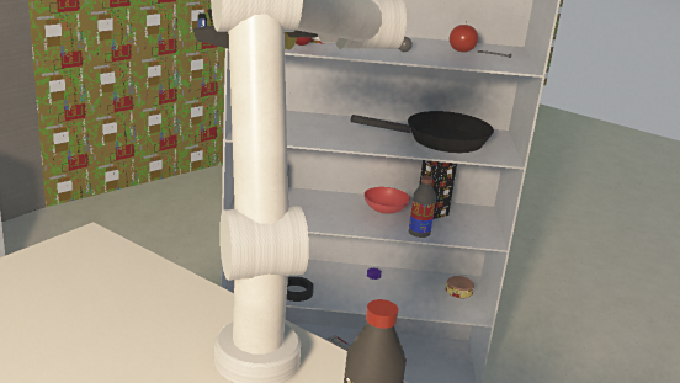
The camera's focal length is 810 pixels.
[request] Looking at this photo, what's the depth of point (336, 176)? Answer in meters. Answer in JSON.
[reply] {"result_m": 2.50}
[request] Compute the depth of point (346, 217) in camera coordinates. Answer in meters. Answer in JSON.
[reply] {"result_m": 2.36}
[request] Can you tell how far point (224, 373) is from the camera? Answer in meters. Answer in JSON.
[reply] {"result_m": 0.93}
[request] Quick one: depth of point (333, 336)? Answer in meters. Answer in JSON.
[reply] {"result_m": 2.60}
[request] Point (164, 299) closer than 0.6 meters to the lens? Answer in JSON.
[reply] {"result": false}
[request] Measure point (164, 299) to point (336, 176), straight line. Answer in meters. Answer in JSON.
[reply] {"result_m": 1.44}
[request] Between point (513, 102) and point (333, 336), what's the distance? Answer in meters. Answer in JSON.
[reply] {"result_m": 0.92}
